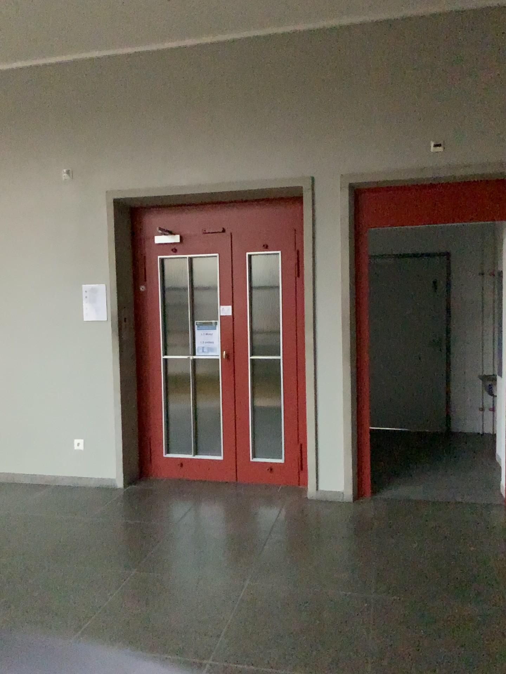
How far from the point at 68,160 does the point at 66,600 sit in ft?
11.1

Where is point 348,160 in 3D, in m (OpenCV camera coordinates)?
(0.71, -1.25, 4.14)

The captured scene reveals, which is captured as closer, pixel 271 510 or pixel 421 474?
pixel 271 510

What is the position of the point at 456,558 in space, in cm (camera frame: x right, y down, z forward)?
(119, 133, 325)

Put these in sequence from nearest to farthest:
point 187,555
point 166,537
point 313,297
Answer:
point 187,555, point 166,537, point 313,297

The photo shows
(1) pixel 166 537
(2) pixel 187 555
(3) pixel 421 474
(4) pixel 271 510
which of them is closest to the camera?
(2) pixel 187 555

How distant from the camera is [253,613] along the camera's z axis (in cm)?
274

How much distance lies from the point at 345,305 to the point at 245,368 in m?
1.04

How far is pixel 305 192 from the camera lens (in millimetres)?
4270

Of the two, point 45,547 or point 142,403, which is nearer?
point 45,547

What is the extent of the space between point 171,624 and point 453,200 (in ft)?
10.8

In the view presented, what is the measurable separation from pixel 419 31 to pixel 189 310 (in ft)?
8.97

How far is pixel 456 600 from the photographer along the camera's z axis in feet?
9.22

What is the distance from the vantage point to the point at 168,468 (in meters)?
4.86

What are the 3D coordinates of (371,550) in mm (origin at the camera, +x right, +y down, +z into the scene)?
(723, 1335, 3377)

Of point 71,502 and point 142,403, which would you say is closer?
point 71,502

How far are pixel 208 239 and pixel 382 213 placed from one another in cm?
144

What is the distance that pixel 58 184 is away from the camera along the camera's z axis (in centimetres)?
469

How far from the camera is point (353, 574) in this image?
3100 millimetres

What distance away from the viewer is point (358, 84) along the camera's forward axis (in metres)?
4.10

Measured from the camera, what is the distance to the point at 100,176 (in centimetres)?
462

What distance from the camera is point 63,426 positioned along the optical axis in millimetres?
4805

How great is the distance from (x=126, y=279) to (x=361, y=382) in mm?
2167
